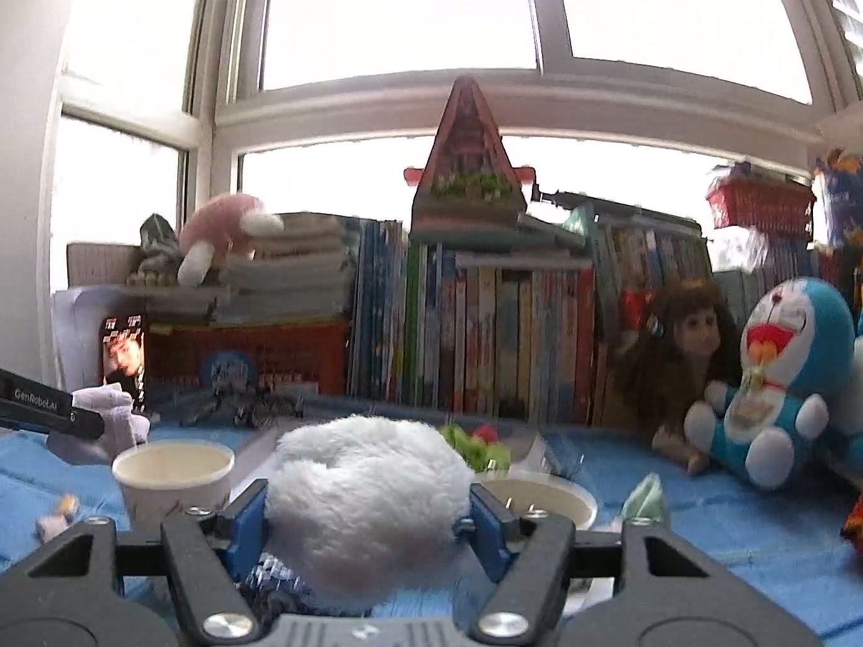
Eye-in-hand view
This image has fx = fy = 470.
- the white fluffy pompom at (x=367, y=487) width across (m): 0.050
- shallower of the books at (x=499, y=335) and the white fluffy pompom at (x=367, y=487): white fluffy pompom
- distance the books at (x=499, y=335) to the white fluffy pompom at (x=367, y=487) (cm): 60.8
